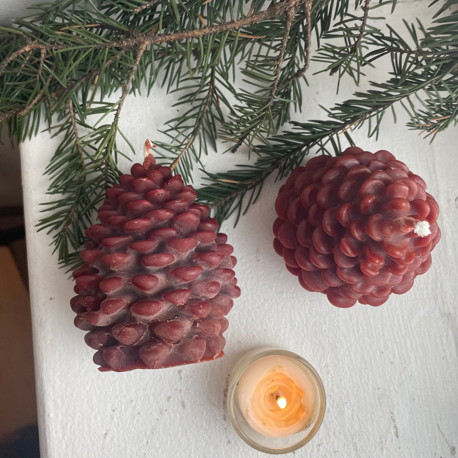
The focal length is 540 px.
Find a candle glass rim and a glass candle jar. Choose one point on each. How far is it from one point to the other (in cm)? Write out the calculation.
Candle glass rim: pixel (235, 401), depth ≈ 31.8 cm
Glass candle jar: pixel (275, 400), depth ≈ 31.9 cm
Difference across the image ≈ 2.4 cm
Depth difference = 31.9 - 31.8 = 0.1 cm
Total distance = √(difference across the image² + depth difference²) = √(2.4² + 0.1²) = 2.4 cm
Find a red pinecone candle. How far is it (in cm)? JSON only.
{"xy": [155, 276], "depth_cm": 24.9}
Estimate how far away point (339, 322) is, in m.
0.339
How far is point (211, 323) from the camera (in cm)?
25.8
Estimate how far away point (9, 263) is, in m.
0.418
